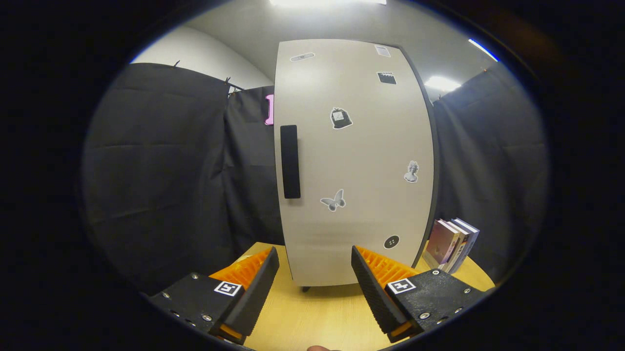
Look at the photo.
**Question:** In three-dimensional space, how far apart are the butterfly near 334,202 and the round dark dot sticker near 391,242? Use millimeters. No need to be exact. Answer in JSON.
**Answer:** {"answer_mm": 161}

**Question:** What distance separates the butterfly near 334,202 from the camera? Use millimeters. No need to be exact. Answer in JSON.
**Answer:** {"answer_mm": 258}

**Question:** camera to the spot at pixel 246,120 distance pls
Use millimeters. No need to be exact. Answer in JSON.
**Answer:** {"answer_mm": 1064}

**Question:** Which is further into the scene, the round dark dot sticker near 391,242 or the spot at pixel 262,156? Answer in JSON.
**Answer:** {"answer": "spot at pixel 262,156"}

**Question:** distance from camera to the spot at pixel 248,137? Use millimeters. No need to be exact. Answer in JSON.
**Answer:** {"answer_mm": 1031}

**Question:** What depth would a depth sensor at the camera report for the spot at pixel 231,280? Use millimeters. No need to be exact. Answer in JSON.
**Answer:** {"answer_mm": 81}

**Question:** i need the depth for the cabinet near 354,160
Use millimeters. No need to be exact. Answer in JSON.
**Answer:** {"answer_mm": 250}

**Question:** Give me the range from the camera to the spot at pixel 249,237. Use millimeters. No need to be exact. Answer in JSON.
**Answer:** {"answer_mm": 960}

